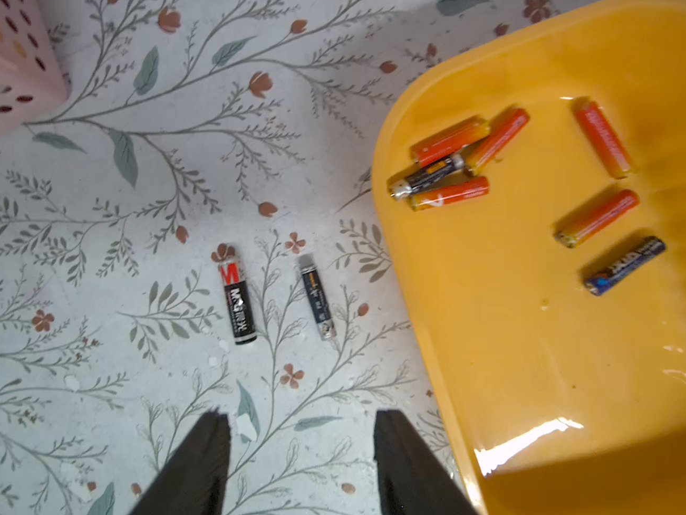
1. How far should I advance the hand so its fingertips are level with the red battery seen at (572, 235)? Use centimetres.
11.0 centimetres.
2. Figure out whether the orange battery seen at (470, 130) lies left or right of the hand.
Right.
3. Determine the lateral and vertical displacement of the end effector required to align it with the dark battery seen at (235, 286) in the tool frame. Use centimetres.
Left: 4.6 centimetres, down: 3.6 centimetres.
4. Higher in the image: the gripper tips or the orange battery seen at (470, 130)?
The orange battery seen at (470, 130).
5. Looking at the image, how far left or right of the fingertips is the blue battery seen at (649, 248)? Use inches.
Right: 7.1 inches.
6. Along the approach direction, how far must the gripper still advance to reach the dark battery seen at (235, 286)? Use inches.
4.4 inches.
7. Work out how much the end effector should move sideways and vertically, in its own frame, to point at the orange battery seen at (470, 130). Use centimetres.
Right: 9.1 centimetres, up: 4.3 centimetres.
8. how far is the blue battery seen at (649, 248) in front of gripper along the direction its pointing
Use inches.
4.0 inches.
